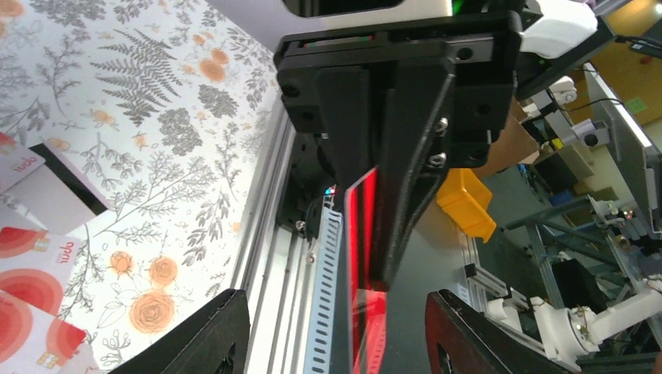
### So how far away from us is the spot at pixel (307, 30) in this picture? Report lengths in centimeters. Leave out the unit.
66.6

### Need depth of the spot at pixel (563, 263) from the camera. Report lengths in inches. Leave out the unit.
124.5

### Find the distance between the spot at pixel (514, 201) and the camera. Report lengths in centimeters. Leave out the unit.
393.9

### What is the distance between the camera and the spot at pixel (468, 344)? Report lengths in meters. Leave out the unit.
0.066

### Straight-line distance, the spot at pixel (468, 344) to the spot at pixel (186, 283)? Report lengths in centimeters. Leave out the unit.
34.7

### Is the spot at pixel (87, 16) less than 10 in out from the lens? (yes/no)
No.

